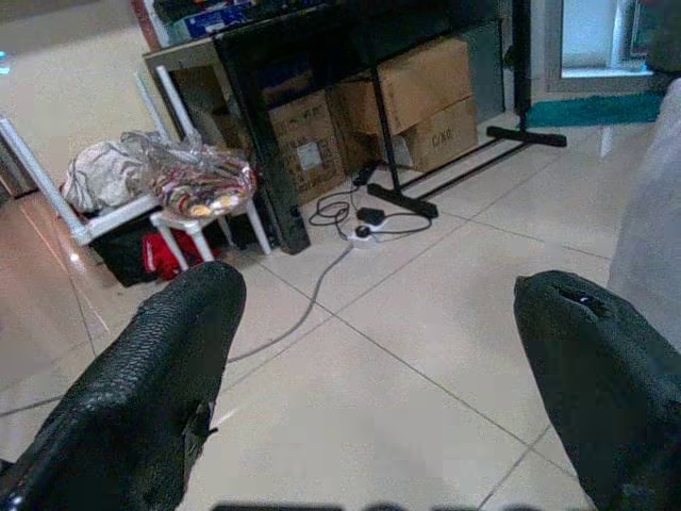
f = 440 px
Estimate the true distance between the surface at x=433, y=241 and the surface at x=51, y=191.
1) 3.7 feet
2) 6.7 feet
1
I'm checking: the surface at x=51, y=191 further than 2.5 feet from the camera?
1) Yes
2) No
1
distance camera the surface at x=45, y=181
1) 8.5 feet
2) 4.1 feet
2
